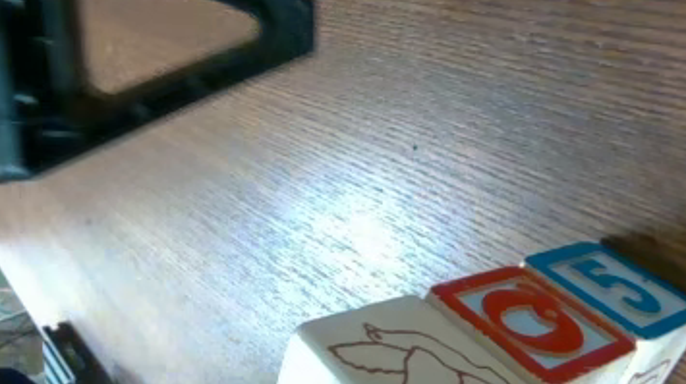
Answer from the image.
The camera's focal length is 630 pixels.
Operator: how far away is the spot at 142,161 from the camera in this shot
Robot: That's 35.3 centimeters.
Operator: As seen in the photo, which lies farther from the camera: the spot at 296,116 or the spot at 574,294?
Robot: The spot at 296,116, it's more distant.
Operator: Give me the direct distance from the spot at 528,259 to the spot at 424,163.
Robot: About 6.2 centimeters apart.
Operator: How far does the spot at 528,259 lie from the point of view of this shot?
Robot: About 14.1 centimeters from the camera.
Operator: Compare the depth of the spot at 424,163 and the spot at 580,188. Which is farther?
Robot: The spot at 424,163 is more distant.
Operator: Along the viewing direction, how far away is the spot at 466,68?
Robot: The depth is 18.0 centimeters.
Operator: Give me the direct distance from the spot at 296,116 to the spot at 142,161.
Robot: About 14.9 centimeters.
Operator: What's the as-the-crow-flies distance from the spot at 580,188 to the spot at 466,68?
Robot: I get 4.6 centimeters.
